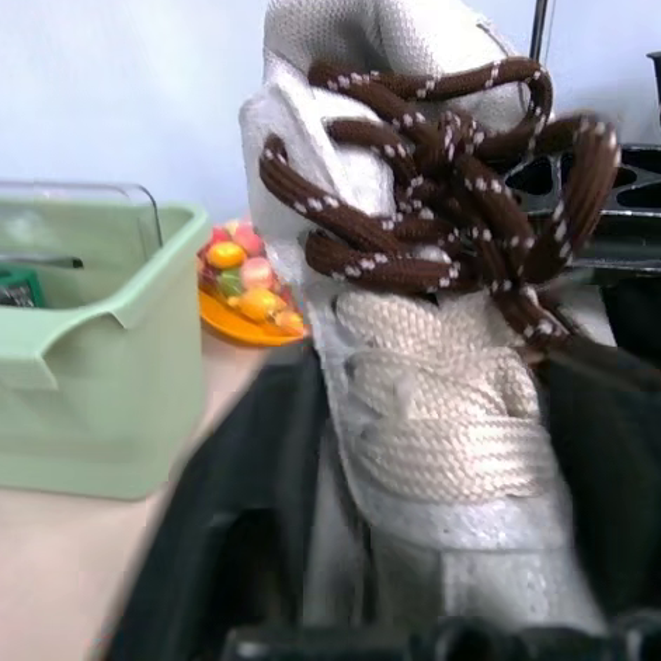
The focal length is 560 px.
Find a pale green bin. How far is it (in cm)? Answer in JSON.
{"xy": [76, 397], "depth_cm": 26.1}
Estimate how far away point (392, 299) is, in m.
0.08
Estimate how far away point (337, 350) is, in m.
0.08
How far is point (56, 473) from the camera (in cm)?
29.9
